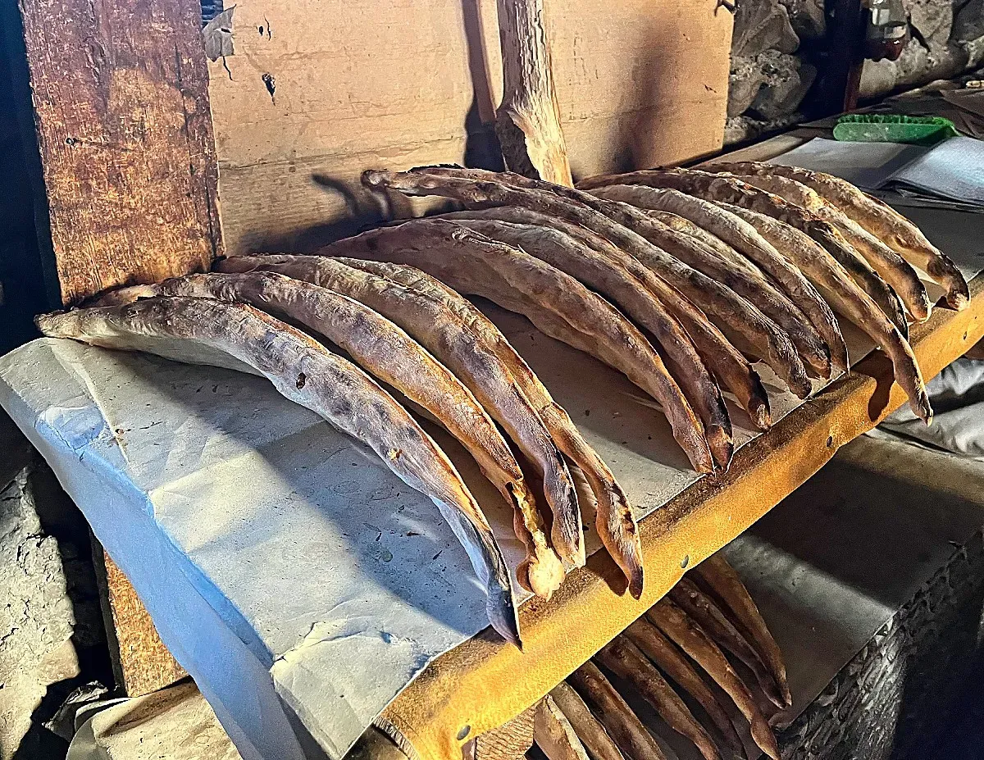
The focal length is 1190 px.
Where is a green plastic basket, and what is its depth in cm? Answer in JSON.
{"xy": [892, 128], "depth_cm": 223.7}
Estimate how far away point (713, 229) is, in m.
1.414
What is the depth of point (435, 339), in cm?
119.4
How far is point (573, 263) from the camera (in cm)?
130.7
